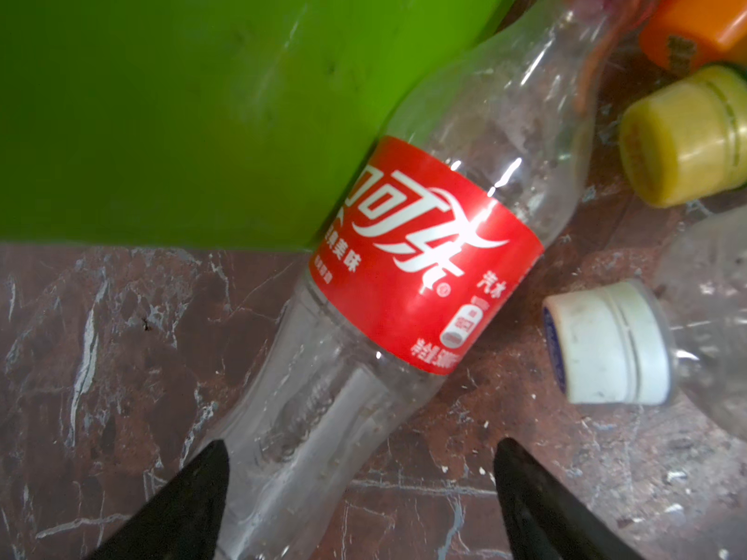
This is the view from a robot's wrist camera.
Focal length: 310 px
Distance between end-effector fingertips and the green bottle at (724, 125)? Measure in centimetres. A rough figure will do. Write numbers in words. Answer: twelve centimetres
